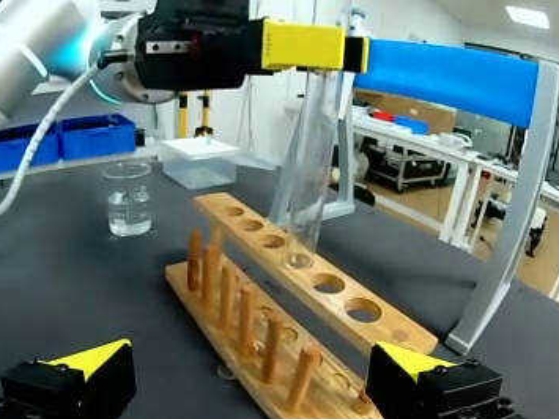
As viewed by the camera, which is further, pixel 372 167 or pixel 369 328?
pixel 372 167

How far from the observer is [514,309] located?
32.1 centimetres

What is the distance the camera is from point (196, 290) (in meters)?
0.288

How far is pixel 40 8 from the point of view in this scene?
20.1 cm

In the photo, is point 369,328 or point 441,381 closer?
point 441,381

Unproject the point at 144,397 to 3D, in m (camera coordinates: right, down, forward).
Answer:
(-0.093, 0.130, 0.190)

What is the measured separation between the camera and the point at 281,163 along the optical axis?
307.4cm

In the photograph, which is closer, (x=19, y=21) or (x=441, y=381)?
(x=441, y=381)

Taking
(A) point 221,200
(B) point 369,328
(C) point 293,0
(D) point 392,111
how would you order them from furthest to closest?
(D) point 392,111
(C) point 293,0
(A) point 221,200
(B) point 369,328

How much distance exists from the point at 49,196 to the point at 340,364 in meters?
0.554

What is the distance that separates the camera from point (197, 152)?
0.566 meters

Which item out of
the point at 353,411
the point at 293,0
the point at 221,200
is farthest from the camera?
the point at 293,0

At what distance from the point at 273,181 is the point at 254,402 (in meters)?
0.484

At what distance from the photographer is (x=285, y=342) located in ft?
0.799

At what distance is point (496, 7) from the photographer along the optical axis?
3.239 metres

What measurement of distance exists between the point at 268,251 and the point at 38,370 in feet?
0.597

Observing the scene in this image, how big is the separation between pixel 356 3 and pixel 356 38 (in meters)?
3.649

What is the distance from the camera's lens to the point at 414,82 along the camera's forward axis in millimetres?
312

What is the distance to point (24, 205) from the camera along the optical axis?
450mm

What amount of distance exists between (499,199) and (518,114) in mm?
3511

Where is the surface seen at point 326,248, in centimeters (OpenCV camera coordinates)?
(6.1, 4.9, 42.5)

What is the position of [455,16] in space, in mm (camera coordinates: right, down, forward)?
(2968, -3214, 4260)

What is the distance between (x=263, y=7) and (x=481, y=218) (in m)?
2.387
